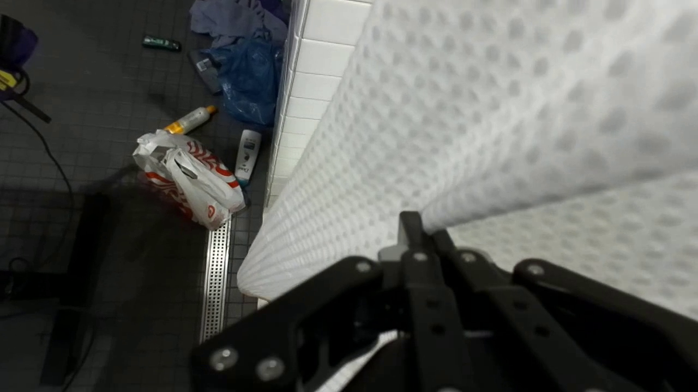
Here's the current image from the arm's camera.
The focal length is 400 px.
Prompt: Estimate the camera's range to the spot at pixel (265,17). Round it.
Response: 1.5 meters

Prompt: Calculate the distance from the spot at pixel (98,302) to the spot at pixel (265,17). Round it.
Response: 1.1 meters

Prompt: Find the distance between the spot at pixel (161,311) and the camera. Round it.
Response: 1.3 meters

Prompt: In this picture, how far from the camera is the spot at pixel (47,369)? Round it.
Response: 1.2 meters

Prompt: Say the depth of the spot at pixel (196,231). Round it.
Response: 1.4 meters

Prompt: How much distance separates the camera from the spot at pixel (174,347)? Round it.
Response: 1.3 meters

Prompt: The spot at pixel (98,302) is how far from the camera? Round it.
Response: 1.3 meters

